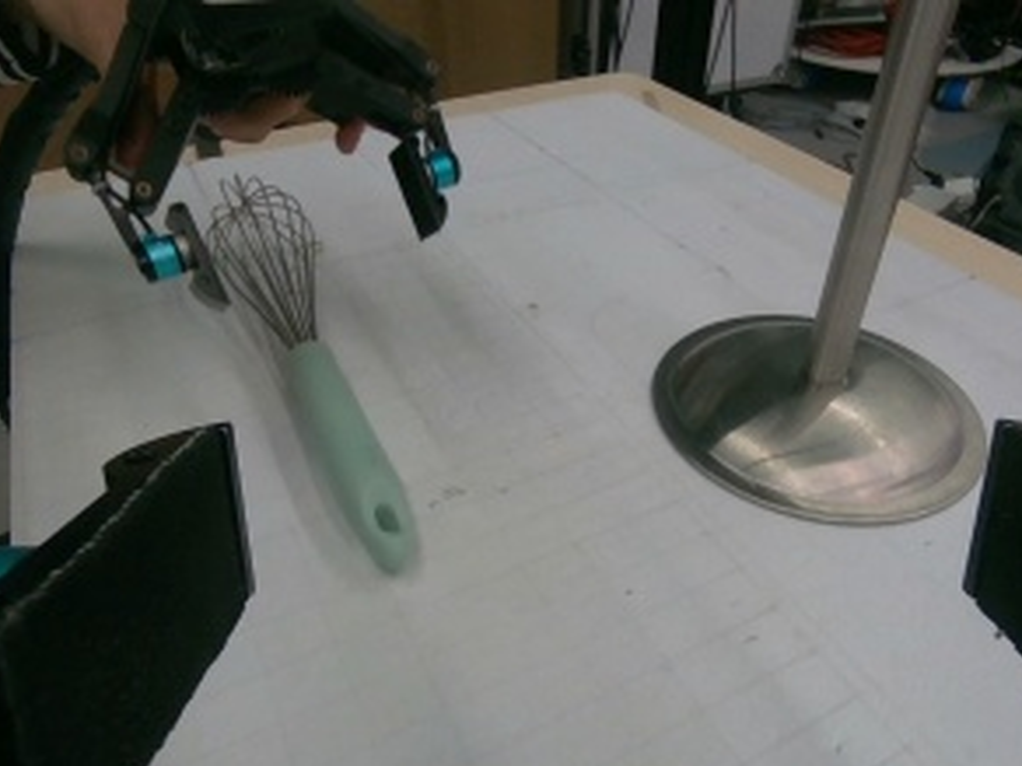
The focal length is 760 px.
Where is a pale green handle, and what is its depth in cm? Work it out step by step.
Pixel: (337, 428)
Edge pixels: (324, 470), (377, 442)
Apparent size = √((377 - 324)² + (470 - 442)²) = 60 px
True size ≈ 2.3 cm
Depth = focal length · true size / apparent size = 760 · 2.3 / 60 = 29.1 cm
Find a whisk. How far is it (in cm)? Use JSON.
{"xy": [260, 236], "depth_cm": 48.4}
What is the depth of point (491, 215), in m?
0.508
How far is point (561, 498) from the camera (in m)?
0.308
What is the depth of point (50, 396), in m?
0.361
